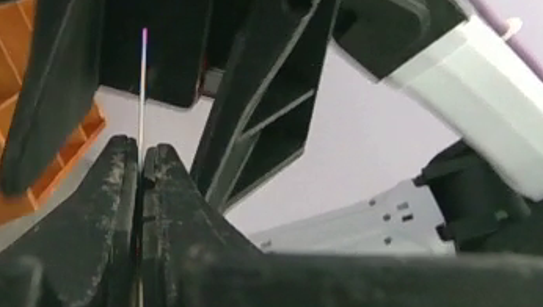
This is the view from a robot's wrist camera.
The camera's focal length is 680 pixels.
- What depth does the camera see the surface at [477, 141] at?
A) 66.7cm
B) 43.5cm
- B)
- How far into the scene is the surface at [68, 256], counting from the camera?
A) 33.2cm
B) 16.3cm
C) 8.0cm
D) 4.0cm
- C)
- I want to know how far the surface at [410, 282] is from the surface at [36, 41].
A) 30.7cm
B) 18.4cm
- B)
- Find the distance between the surface at [148, 198] and the camera.
A) 10.5cm
B) 6.2cm
- A)
- Looking at this photo, what's the depth of the surface at [289, 124]?
A) 14.4cm
B) 24.3cm
- B)
